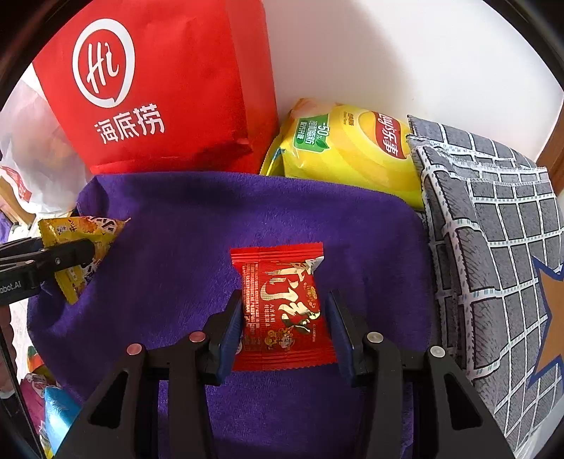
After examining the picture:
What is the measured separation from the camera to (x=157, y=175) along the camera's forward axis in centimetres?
16.4

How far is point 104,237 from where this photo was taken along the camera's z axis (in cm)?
13.2

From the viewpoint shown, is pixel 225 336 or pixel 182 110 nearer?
pixel 225 336

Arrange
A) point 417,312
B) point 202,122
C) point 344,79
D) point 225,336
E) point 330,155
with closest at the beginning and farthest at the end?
point 225,336
point 417,312
point 202,122
point 330,155
point 344,79

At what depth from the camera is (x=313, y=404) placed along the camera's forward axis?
3.93 inches

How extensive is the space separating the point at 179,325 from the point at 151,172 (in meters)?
0.14

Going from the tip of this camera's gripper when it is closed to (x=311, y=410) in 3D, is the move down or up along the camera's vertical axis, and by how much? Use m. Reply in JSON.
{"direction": "down", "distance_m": 0.063}

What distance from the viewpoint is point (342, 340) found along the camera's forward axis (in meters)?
0.08

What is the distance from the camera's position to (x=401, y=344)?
3.69 inches

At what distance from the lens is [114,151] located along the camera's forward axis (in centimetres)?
15.1

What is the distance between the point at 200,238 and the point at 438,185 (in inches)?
6.85

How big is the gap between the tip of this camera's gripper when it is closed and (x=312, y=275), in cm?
2.7

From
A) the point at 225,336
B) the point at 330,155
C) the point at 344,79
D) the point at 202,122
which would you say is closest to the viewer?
the point at 225,336

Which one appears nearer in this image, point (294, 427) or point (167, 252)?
point (294, 427)

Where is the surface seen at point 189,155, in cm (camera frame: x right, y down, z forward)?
(-7.6, -6.6, 14.9)

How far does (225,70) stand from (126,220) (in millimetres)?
164

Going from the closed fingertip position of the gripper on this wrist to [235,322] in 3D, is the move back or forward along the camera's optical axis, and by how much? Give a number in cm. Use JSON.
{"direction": "back", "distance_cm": 4.2}

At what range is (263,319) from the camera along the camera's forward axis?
9.7 cm

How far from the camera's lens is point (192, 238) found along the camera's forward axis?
0.16 meters

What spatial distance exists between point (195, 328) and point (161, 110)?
0.501 ft

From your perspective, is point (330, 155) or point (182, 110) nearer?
point (182, 110)

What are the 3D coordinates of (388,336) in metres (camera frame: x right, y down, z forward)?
(0.057, 0.053, 0.102)

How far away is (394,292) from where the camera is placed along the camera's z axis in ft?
0.37

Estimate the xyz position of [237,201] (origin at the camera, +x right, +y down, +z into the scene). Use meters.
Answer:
(-0.037, -0.030, 0.161)

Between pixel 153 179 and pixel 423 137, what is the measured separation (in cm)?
24.4

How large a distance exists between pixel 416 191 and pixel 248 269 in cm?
14.7

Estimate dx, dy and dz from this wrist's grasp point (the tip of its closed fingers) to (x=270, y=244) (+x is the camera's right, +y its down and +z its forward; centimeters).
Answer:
(-1.2, -3.3, 2.4)
